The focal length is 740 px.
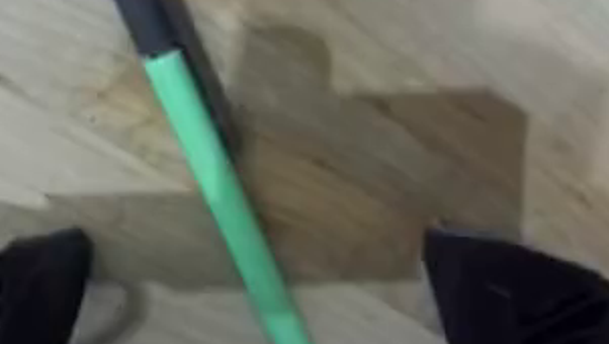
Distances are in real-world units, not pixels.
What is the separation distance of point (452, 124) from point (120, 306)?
0.106 meters

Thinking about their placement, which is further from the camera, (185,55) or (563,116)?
(563,116)

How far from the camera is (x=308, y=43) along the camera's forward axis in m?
0.190

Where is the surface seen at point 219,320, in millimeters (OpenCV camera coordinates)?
(-25, 44, 214)

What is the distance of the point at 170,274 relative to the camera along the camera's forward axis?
20.8 centimetres

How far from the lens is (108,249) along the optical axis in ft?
0.667

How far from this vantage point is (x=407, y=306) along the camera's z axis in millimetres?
218

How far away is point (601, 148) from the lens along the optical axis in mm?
207

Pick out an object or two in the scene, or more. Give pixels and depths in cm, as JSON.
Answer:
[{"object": "green pen", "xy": [207, 166], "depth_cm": 19.0}]

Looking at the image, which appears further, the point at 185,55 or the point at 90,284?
the point at 90,284

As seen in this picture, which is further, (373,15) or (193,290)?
(193,290)

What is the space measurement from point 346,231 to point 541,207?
2.14 inches

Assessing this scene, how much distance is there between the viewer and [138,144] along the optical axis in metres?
0.194

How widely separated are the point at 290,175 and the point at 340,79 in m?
0.029

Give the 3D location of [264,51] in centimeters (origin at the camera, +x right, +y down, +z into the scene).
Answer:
(-1.1, -3.1, 19.0)

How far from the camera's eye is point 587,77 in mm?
200

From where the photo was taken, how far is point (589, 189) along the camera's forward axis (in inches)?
8.30

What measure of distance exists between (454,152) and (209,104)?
67 millimetres
